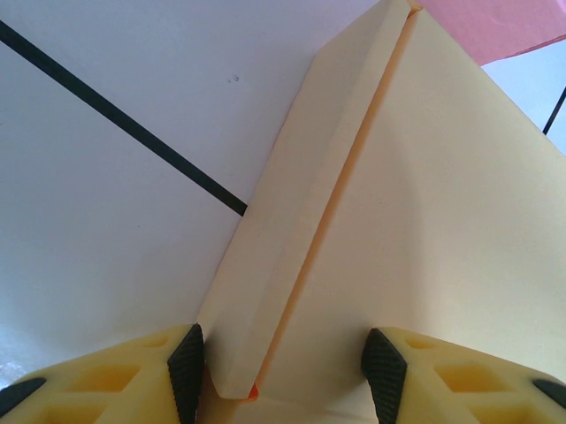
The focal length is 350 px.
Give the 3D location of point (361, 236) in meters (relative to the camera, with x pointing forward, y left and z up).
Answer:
(0.085, -0.019, -0.005)

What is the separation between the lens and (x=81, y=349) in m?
0.093

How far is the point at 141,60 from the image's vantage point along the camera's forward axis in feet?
0.304

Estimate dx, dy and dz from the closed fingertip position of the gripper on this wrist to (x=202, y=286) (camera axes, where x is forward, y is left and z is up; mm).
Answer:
(12, 25, 12)

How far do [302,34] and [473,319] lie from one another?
0.105m

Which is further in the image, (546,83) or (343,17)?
(546,83)

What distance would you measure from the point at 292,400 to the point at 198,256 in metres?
0.047

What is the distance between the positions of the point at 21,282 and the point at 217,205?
0.053m

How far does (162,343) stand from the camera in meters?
0.079

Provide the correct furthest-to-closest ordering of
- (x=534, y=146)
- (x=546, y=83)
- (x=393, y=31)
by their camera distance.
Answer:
(x=546, y=83), (x=534, y=146), (x=393, y=31)

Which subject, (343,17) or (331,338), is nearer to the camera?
(331,338)

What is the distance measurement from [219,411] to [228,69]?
91 millimetres

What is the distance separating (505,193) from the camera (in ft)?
0.357

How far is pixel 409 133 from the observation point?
0.088 meters

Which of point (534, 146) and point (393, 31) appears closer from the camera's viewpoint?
point (393, 31)

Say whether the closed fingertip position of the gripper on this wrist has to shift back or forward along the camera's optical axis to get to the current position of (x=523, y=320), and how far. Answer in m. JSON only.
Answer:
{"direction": "forward", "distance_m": 0.025}

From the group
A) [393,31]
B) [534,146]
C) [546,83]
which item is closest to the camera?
[393,31]

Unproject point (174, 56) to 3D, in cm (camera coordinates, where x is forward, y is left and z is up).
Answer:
(9.6, 3.0, 4.4)

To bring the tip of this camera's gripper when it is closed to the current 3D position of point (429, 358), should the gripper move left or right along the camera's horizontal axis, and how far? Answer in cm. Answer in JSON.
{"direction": "right", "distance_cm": 2.9}

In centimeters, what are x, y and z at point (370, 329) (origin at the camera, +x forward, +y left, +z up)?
(9.0, -2.3, -3.0)

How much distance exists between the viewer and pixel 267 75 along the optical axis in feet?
0.354

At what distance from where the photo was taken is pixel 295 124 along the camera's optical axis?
0.331ft

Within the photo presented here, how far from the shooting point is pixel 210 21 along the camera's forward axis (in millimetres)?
99

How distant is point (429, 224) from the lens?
0.095 m

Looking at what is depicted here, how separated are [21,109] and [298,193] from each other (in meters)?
0.069

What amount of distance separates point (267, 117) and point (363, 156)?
40 mm

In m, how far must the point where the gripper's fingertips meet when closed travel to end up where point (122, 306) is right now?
0.046
